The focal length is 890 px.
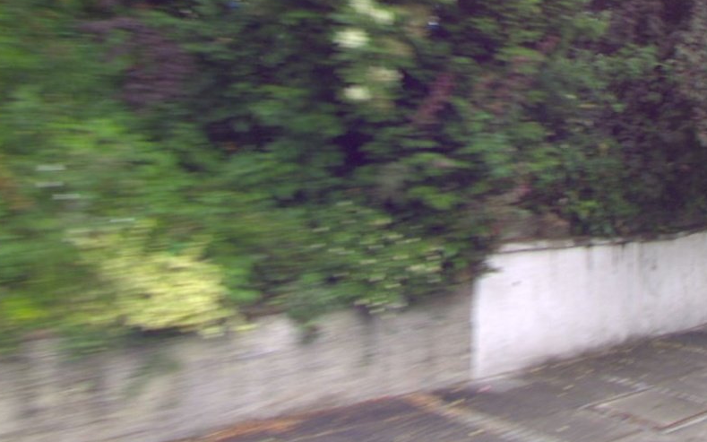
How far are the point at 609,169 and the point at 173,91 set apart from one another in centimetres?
359

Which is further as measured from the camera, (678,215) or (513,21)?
(678,215)

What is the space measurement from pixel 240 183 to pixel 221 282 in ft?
3.57

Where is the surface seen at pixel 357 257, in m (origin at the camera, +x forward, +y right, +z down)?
(5.37, 0.03, 0.21)

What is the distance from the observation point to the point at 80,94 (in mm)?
6125

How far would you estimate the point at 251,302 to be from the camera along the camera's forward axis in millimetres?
5091

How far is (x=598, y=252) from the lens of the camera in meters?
7.40

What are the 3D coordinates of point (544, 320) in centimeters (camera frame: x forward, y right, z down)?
(685, 149, 74)

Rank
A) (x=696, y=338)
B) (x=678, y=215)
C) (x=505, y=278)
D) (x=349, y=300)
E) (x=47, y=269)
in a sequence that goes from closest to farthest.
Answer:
1. (x=47, y=269)
2. (x=349, y=300)
3. (x=505, y=278)
4. (x=696, y=338)
5. (x=678, y=215)

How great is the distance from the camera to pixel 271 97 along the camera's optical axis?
270 inches

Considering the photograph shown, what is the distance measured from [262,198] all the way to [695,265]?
508 cm

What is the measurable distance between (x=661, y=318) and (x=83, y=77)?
5.48 m

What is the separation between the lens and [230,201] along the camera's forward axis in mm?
5742

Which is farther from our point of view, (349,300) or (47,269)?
(349,300)

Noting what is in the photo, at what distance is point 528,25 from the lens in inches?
234

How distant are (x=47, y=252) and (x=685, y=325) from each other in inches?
250

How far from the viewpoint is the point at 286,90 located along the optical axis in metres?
5.93

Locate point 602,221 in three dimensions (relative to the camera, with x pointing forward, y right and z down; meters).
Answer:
(7.46, 2.12, 0.00)

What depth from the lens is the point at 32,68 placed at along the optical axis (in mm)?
5972

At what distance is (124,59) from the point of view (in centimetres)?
655

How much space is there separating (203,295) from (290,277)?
0.81 metres

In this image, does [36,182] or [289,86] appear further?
[289,86]

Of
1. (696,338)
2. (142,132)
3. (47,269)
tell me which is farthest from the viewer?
(696,338)
